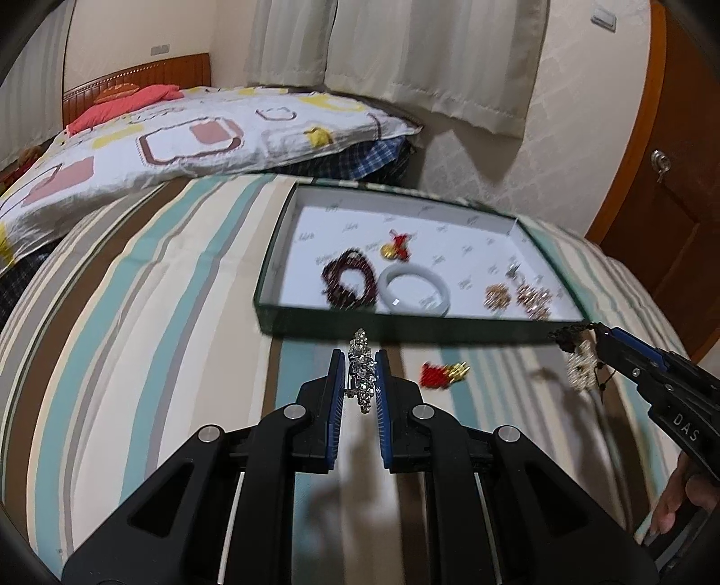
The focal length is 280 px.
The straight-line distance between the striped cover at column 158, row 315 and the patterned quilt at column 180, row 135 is 54.9 cm.
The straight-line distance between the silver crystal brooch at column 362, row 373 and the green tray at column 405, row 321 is 8.2 cm.
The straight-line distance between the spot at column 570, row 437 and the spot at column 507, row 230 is 31.6 cm.
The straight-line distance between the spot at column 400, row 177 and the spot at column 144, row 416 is 111.5 cm.
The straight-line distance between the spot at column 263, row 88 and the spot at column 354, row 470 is 164.2 cm.
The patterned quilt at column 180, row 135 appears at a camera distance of 48.1 cm.
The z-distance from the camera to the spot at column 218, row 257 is 25.3 cm.
